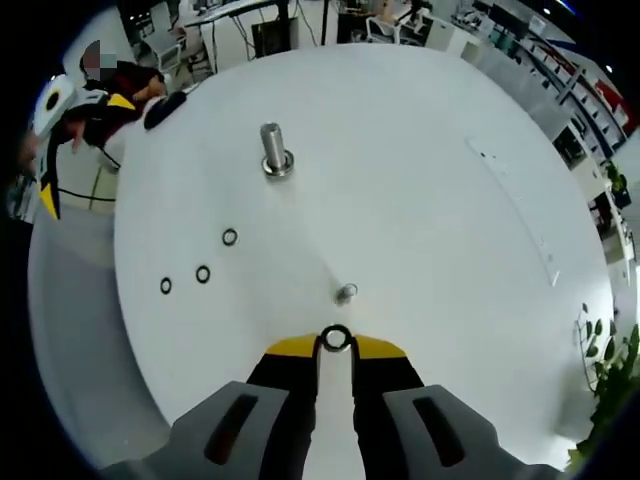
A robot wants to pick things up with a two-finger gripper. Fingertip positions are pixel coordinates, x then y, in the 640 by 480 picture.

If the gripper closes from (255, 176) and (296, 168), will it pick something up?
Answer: No

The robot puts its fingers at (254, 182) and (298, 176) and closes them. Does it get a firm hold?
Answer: No

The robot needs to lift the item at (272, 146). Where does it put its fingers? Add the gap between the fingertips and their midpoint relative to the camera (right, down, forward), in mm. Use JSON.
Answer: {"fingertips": [[255, 156], [294, 146]], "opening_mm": 41, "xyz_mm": [-53, -94, 195]}

